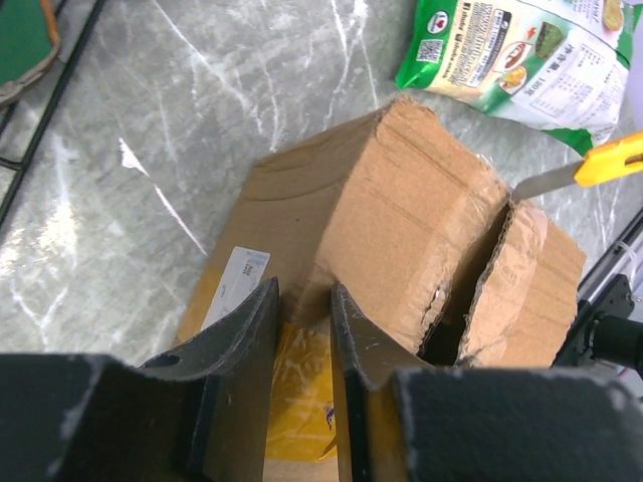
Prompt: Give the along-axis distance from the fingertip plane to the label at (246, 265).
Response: Still 3.4 centimeters.

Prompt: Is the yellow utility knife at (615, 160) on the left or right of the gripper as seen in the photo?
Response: Should be right.

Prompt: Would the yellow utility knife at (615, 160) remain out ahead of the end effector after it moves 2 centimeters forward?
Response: Yep

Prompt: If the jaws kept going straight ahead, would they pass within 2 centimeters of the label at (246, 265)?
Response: Nope

